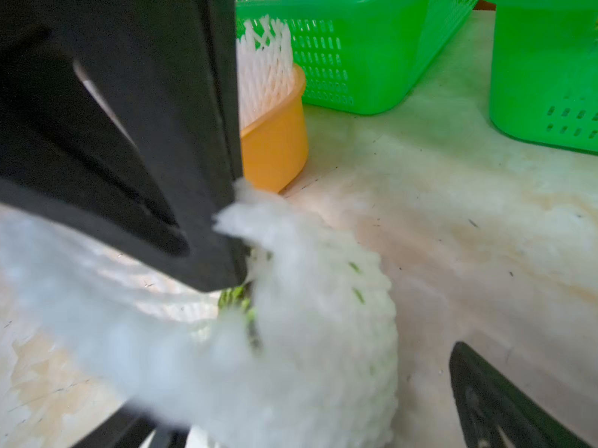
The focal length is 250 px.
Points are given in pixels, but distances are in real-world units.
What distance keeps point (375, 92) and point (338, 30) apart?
0.189 ft

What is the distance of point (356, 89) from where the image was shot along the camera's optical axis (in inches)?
8.68

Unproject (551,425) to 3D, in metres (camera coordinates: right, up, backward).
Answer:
(0.063, -0.046, -0.057)

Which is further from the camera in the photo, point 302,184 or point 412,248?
point 302,184

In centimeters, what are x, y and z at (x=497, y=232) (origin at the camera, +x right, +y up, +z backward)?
(12.0, -0.4, -14.1)

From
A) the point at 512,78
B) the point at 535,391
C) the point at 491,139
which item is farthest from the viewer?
the point at 491,139

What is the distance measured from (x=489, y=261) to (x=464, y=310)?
0.108 ft

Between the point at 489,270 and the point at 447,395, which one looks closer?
the point at 447,395

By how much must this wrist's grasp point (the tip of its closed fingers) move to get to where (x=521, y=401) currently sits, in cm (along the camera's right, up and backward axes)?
(5.2, 0.4, 3.1)

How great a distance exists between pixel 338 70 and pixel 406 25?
5.9cm

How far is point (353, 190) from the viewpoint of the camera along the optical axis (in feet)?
0.624

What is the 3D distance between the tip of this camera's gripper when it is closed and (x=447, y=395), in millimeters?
61

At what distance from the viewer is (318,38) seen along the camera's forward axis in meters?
0.195

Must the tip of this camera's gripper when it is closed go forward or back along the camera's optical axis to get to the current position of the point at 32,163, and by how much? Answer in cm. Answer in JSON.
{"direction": "back", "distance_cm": 4.4}

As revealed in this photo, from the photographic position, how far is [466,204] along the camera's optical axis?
158mm

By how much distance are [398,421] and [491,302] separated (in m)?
0.071

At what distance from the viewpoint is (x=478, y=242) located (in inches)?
5.55

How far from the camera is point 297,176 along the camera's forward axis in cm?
21.6

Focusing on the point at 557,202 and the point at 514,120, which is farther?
the point at 514,120

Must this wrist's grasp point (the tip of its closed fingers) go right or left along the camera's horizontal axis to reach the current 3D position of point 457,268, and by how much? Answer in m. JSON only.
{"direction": "right", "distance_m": 0.081}

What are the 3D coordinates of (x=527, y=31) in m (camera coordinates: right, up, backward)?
(0.126, 0.099, -0.125)

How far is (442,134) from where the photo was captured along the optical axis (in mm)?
203

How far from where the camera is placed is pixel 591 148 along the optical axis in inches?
5.88

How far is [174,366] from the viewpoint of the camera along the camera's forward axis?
5.9cm

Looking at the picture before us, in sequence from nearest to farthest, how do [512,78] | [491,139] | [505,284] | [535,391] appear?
[535,391] → [505,284] → [512,78] → [491,139]

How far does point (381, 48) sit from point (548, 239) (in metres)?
0.163
